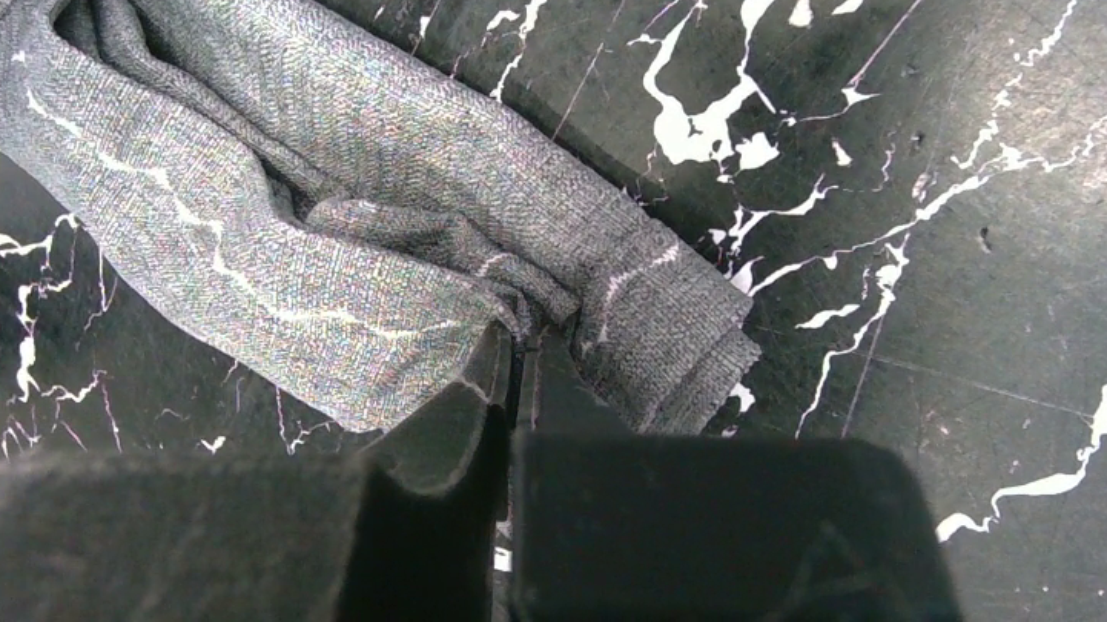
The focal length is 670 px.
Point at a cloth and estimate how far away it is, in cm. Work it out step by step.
Pixel: (338, 214)
Endpoints: (201, 339), (380, 39)
Size in pixels = √((380 − 201)² + (339 − 39)²) = 349 px
True size ≈ 8.5 cm
Distance from the camera = focal length × true size / size in pixels = 670 × 8.5 / 349 = 16.3 cm
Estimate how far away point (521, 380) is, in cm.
11.1
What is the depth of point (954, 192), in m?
0.118
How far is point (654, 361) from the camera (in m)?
0.136
